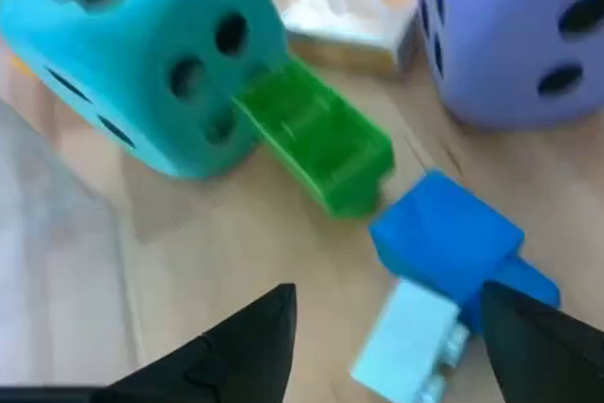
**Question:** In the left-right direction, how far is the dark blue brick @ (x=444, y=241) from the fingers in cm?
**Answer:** Roughly 1.7 cm right for the dark blue brick @ (x=444, y=241).

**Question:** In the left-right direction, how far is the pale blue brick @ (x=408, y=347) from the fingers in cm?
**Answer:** Roughly 0.5 cm right for the pale blue brick @ (x=408, y=347).

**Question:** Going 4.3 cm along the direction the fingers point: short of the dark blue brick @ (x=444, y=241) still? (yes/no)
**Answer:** no

